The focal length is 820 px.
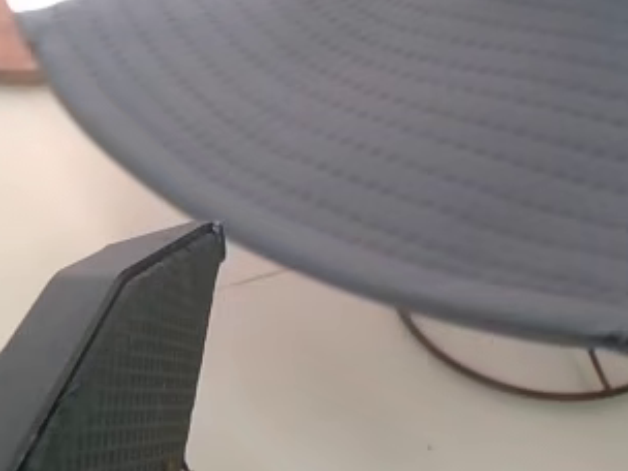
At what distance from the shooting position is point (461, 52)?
176 millimetres

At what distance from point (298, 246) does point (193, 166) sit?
0.099ft

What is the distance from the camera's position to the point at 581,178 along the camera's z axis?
14.7cm

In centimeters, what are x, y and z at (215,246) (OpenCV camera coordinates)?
(-1.2, 0.1, 10.3)

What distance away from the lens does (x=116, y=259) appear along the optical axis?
0.289 feet

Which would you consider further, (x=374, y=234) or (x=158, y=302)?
(x=374, y=234)

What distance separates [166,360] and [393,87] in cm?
10.0

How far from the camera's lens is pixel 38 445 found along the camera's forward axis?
65 millimetres

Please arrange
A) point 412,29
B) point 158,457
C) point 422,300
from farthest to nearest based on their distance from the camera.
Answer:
1. point 412,29
2. point 422,300
3. point 158,457

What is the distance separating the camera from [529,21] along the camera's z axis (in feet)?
0.590

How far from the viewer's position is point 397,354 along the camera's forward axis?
375 mm

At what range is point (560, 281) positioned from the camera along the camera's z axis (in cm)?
13.1

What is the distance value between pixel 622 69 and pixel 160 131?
9.7 cm

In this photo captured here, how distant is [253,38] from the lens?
0.615ft

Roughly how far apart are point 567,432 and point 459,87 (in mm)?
216

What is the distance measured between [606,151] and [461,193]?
30 mm

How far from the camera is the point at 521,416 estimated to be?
345 mm

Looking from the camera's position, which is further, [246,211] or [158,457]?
[246,211]

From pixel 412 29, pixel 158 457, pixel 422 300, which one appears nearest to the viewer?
pixel 158 457

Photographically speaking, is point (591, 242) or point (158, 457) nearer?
point (158, 457)

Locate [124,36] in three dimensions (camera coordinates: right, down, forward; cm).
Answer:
(-4.2, -4.5, 18.7)

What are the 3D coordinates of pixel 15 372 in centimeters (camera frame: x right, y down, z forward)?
(-2.4, 1.1, 7.1)

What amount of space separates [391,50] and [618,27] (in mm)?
52
